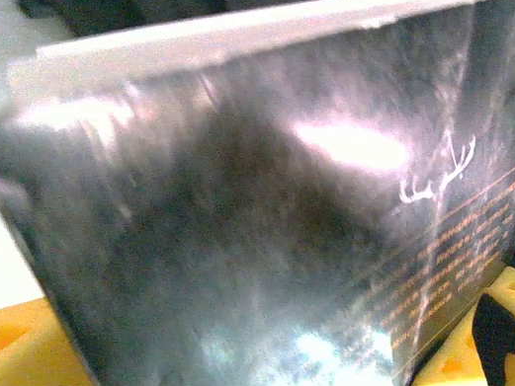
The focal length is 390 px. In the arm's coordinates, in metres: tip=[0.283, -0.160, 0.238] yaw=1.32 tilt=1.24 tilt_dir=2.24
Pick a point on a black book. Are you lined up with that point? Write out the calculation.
Black book: pixel (284, 219)
Where the gripper would land if it went straight down: (300, 304)
Error right in the picture ~ -0.035 m
Error up in the picture ~ 0.012 m
Picture right, in the arm's axes = (cos(yaw), sin(yaw)) = (cos(1.32), sin(1.32)) = (0.248, 0.969)
Picture up, in the arm's axes = (-sin(yaw), cos(yaw)) = (-0.969, 0.248)
Move = error right * picture right + error up * picture up = -0.035 * (0.248, 0.969) + 0.012 * (-0.969, 0.248) = (-0.020, -0.031) m
Target = tip + move = (0.283, -0.160) + (-0.020, -0.031) = (0.263, -0.191) m
Distance to move = sqrt((-0.020)**2 + (-0.031)**2) = 0.037 m
Lined up (within 0.02 m)? 0.037 >= 0.02, so no
